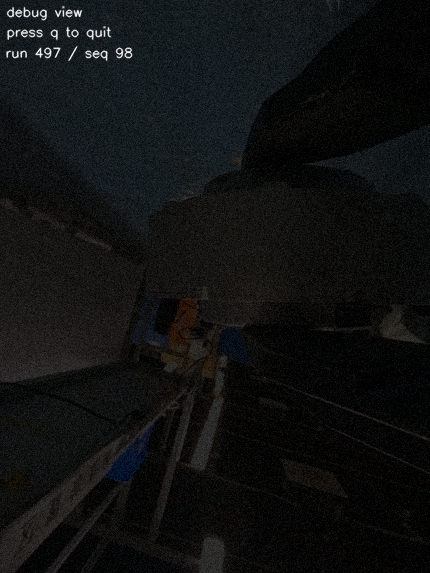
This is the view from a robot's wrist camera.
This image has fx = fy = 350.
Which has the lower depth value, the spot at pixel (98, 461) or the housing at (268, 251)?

the housing at (268, 251)

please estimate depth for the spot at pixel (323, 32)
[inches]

about 7.1 inches

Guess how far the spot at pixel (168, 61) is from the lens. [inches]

about 9.0 inches

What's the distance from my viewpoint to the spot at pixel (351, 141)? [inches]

about 3.2 inches

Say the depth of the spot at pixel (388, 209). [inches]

about 3.3 inches

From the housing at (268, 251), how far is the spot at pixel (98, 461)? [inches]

about 21.1 inches

